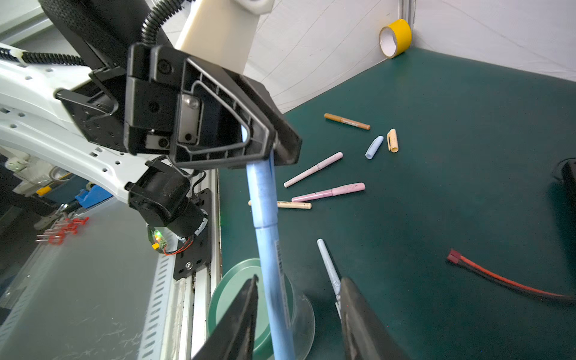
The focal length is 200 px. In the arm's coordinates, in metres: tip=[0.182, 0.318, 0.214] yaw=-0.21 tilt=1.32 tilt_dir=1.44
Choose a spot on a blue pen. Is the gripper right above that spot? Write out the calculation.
Blue pen: at (269, 259)
Going straight down, the gripper lands: below the picture
Offset right in the picture: about -0.012 m
Offset up in the picture: about 0.013 m
Picture right, in the arm's axes = (cos(yaw), sin(yaw)) = (cos(-0.21), sin(-0.21)) = (0.978, -0.208)
Picture up, in the arm's axes = (-sin(yaw), cos(yaw)) = (0.208, 0.978)
Move = offset right * picture right + offset up * picture up = -0.012 * (0.978, -0.208) + 0.013 * (0.208, 0.978) = (-0.009, 0.015) m
Goal = tip + move = (0.182, 0.318) + (-0.009, 0.015) = (0.173, 0.333) m
Distance to move = sqrt((-0.009)^2 + 0.015^2) = 0.017 m
Lined up (within 0.02 m)? 0.017 < 0.02, so yes
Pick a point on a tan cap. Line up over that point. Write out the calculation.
Tan cap: at (393, 141)
Going straight down, the gripper lands: below the picture
Offset right in the picture: about 0.148 m
Offset up in the picture: about 0.304 m
Picture right, in the arm's axes = (cos(yaw), sin(yaw)) = (cos(-0.21), sin(-0.21)) = (0.978, -0.208)
Picture up, in the arm's axes = (-sin(yaw), cos(yaw)) = (0.208, 0.978)
Move = offset right * picture right + offset up * picture up = 0.148 * (0.978, -0.208) + 0.304 * (0.208, 0.978) = (0.208, 0.267) m
Goal = tip + move = (0.182, 0.318) + (0.208, 0.267) = (0.390, 0.585) m
Distance to move = sqrt(0.208^2 + 0.267^2) = 0.338 m
Lined up to begin with (within 0.02 m)? 0.338 >= 0.02, so no
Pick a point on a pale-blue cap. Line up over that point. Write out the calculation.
Pale-blue cap: at (373, 147)
Going straight down, the gripper lands: below the picture
Offset right in the picture: about 0.111 m
Offset up in the picture: about 0.303 m
Picture right, in the arm's axes = (cos(yaw), sin(yaw)) = (cos(-0.21), sin(-0.21)) = (0.978, -0.208)
Picture up, in the arm's axes = (-sin(yaw), cos(yaw)) = (0.208, 0.978)
Move = offset right * picture right + offset up * picture up = 0.111 * (0.978, -0.208) + 0.303 * (0.208, 0.978) = (0.172, 0.273) m
Goal = tip + move = (0.182, 0.318) + (0.172, 0.273) = (0.354, 0.591) m
Distance to move = sqrt(0.172^2 + 0.273^2) = 0.323 m
Lined up to begin with (within 0.02 m)? 0.323 >= 0.02, so no
